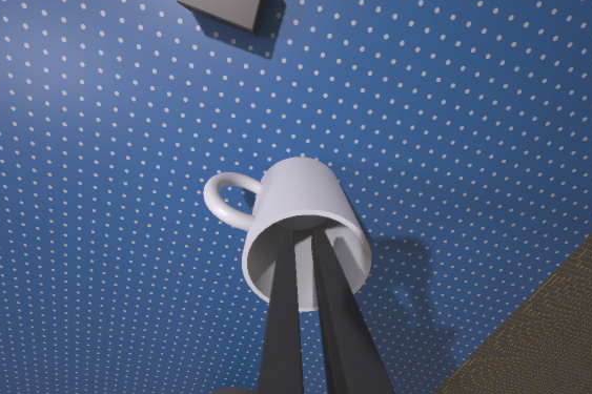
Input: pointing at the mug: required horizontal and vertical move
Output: Left 0.8 centimeters / up 1.4 centimeters
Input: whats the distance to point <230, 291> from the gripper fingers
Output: 18.1 centimeters
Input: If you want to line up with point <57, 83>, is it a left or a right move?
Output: Left
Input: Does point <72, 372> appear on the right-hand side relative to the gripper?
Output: No
